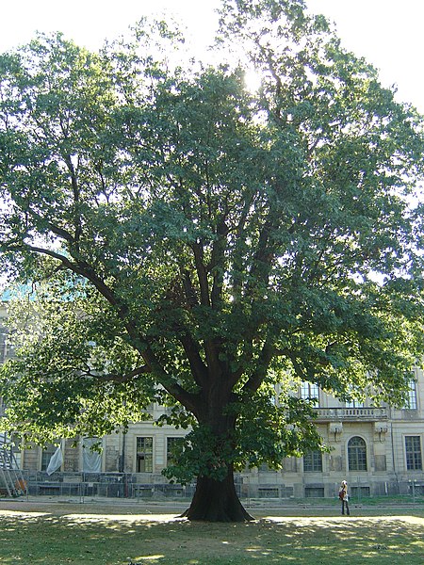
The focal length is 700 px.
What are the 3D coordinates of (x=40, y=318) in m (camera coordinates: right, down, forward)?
(-7.00, 1.48, 28.45)

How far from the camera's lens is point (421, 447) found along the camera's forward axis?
50562mm

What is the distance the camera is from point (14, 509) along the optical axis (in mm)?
28109

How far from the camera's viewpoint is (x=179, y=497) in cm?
4144

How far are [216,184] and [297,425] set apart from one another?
8.76 m

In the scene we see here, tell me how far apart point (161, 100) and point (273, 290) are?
6.48 m

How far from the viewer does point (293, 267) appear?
2059 cm

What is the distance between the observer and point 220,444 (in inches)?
866

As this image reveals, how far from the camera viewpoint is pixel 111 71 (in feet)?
72.5

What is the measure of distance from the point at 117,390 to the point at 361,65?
14.2 metres

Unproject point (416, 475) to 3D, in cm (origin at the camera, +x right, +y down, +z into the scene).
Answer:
(1456, 1369, 4966)

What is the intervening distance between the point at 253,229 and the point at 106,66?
22.9 ft

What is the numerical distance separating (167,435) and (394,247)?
33644mm

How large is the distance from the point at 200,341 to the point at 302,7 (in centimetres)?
1138

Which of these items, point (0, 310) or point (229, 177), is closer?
point (229, 177)

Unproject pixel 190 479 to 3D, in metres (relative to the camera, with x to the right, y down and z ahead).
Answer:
(-0.62, 5.74, 20.33)

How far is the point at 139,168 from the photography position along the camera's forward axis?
20844 mm

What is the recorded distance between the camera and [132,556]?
47.1ft

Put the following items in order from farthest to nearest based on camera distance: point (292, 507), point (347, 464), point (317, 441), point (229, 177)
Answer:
point (347, 464), point (292, 507), point (317, 441), point (229, 177)

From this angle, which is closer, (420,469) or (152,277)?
(152,277)

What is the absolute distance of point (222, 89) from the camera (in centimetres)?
2014

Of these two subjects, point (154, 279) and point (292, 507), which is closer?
point (154, 279)

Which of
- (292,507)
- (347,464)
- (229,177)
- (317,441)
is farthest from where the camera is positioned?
(347,464)
